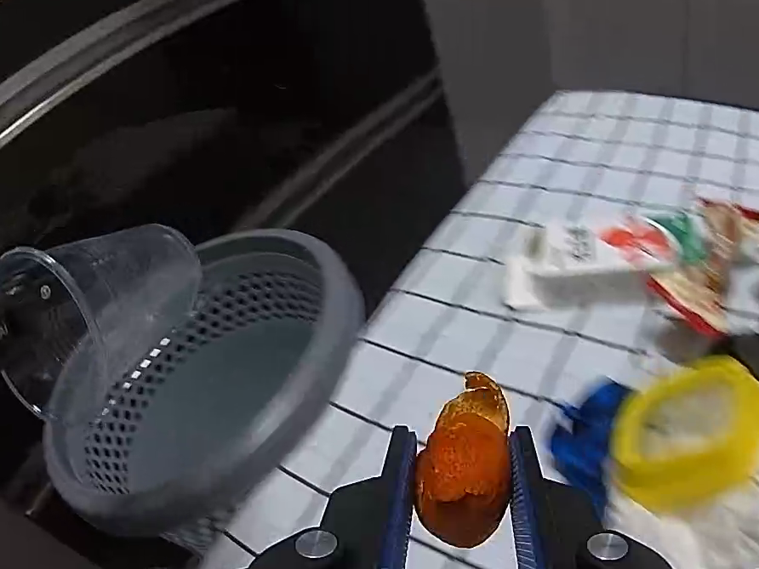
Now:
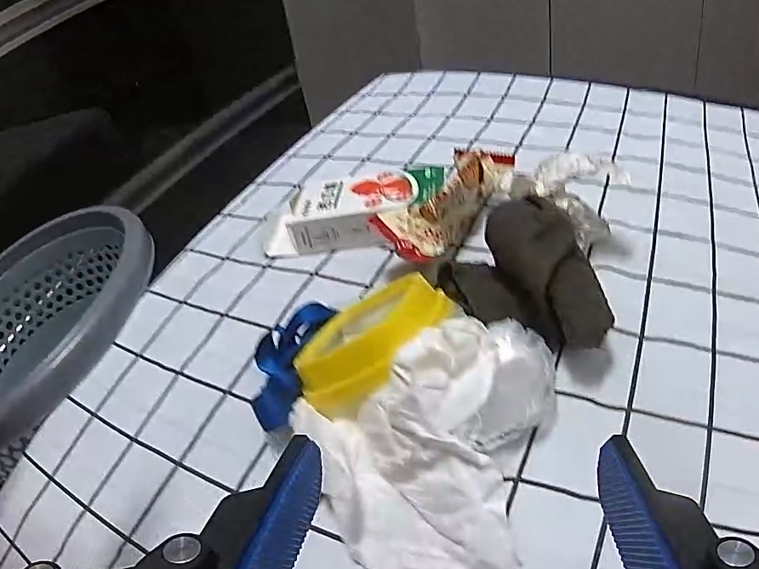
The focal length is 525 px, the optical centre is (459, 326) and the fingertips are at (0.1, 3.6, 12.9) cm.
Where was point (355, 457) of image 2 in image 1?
[688, 554]
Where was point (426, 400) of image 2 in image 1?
out of view
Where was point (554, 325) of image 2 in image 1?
out of view
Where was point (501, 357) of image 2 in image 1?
out of view
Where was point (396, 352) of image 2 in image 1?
[754, 461]
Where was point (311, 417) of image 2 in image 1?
[639, 515]
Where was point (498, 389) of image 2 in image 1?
out of view
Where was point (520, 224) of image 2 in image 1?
out of view
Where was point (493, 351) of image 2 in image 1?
out of view
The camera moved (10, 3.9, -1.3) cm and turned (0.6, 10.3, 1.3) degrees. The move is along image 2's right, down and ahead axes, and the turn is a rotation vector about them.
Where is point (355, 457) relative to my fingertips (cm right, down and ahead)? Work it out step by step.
In image 1: (688, 554)
Lens distortion: too large to triangulate
Depth by eye: about 19.9 cm
Right of the camera: about -4.1 cm
Down from the camera: about 5.1 cm
Offset = (right, down, depth) - fingertips = (-4.1, 5.1, 19.9) - (0.1, 3.6, 12.9) = (-4.2, 1.5, 7.0) cm
Between the fingers? no
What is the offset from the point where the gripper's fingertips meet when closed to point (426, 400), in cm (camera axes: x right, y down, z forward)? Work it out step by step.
In image 1: out of view, so can't triangulate
Depth by eye: about 18.6 cm
Right of the camera = (x - centre x) * depth / focal length = (426 - 459) * 18.6 / 525 = -1.2 cm
Down from the camera = (y - centre y) * depth / focal length = (400 - 326) * 18.6 / 525 = 2.6 cm
Offset = (right, down, depth) - fingertips = (-1.2, 2.6, 18.6) - (0.1, 3.6, 12.9) = (-1.3, -1.0, 5.7) cm
Between the fingers? no
